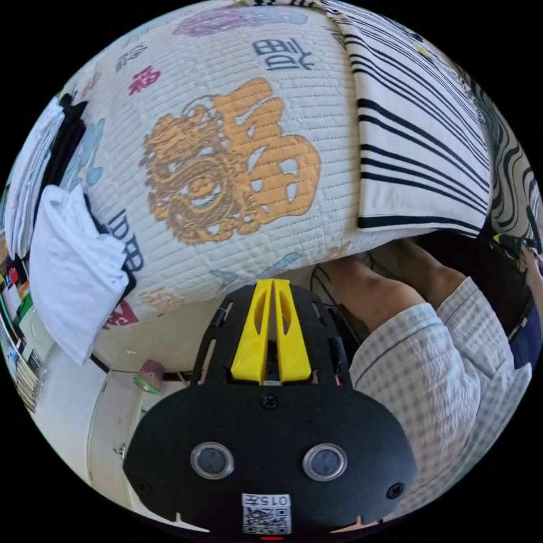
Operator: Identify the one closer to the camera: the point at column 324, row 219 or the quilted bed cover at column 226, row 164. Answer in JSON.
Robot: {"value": "quilted bed cover at column 226, row 164"}
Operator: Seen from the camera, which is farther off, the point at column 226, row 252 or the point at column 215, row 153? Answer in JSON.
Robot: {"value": "point at column 226, row 252"}
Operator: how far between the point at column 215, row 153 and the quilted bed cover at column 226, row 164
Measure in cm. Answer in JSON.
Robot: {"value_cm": 1.9}
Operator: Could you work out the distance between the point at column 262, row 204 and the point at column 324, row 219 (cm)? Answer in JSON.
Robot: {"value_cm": 8.0}
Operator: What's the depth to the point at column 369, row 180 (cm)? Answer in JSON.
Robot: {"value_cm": 15.6}
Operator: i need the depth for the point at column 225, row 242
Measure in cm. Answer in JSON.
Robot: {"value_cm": 18.3}
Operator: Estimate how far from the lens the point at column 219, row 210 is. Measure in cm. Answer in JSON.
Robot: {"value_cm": 16.5}
